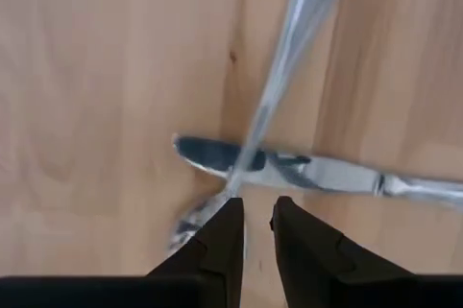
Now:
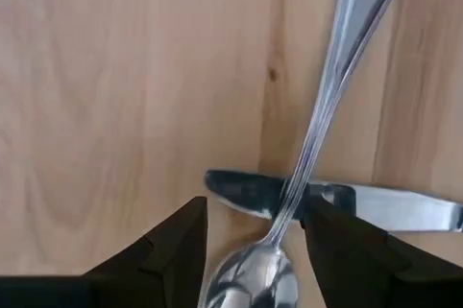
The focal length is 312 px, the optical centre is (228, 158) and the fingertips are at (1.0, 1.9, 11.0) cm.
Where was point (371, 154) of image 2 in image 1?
[313, 127]
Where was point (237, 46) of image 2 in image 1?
[203, 35]
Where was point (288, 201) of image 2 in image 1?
[242, 164]
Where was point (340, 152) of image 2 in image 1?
[287, 124]
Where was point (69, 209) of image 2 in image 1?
[57, 164]
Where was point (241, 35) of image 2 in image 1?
[208, 23]
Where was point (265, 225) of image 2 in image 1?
[221, 183]
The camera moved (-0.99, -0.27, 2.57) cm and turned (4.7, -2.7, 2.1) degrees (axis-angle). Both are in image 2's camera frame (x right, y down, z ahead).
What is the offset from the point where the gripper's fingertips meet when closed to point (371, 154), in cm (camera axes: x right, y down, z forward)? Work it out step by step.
Match in image 1: (313, 127)
Lens distortion: small
Corrected for the turn = (313, 127) rotated by (-4.7, 2.7, -2.1) degrees = (328, 149)
Shift in x = 328 − 371 = -43 px
Pixels from centre = 328 − 228 = 100 px
Depth = (focal length × move right − pixels from centre × move ahead) / shift = (312 × (-0.99) − 100 × 2.57) / (-43) = (-308.88 − 257) / (-43) = -565.88 / (-43) = 13.2 cm
Right of the camera = (x − centre x) × depth / focal length = (371 − 228) × 13.2 / 312 = 6.0 cm
Down from the camera = (y − centre y) × depth / focal length = (154 − 158) × 13.2 / 312 = -0.2 cm
From the fingertips = (right, down, depth) − fingertips = (6.0, -0.2, 13.2) − (1.0, 1.9, 11.0) = (5.0, -2.1, 2.2) cm
Is that point where the fingertips would close? no
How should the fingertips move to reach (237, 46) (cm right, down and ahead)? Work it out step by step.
Match in image 1: (203, 35)
Lens distortion: small
Corrected for the turn = (203, 35) rotated by (-4.7, 2.7, -2.1) degrees = (214, 65)
Shift in x = 214 − 237 = -23 px
Pixels from centre = 214 − 228 = -14 px
Depth = (focal length × move right − pixels from centre × move ahead) / shift = (312 × (-0.99) − (-14) × 2.57) / (-23) = (-308.88 − (-35.98)) / (-23) = -272.9 / (-23) = 11.9 cm
Right of the camera = (x − centre x) × depth / focal length = (237 − 228) × 11.9 / 312 = 0.3 cm
Down from the camera = (y − centre y) × depth / focal length = (46 − 158) × 11.9 / 312 = -4.3 cm
From the fingertips = (right, down, depth) − fingertips = (0.3, -4.3, 11.9) − (1.0, 1.9, 11.0) = (-0.7, -6.2, 0.9) cm
Is that point where the fingertips would close? no
